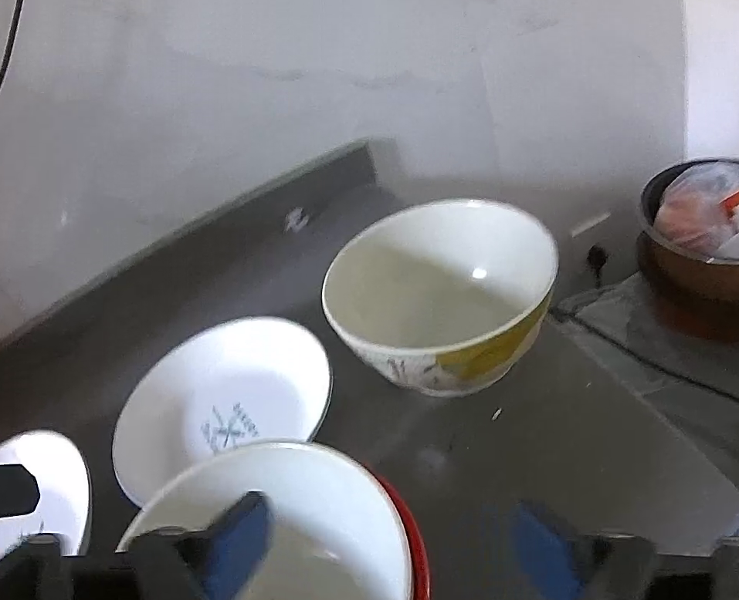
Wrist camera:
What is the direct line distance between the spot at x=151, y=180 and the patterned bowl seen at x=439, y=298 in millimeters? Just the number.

316

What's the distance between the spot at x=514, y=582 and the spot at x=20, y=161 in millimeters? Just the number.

537

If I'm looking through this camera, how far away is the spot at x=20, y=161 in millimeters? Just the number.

466

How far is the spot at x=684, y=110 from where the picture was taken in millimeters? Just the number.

793

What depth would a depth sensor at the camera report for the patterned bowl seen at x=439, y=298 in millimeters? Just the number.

422

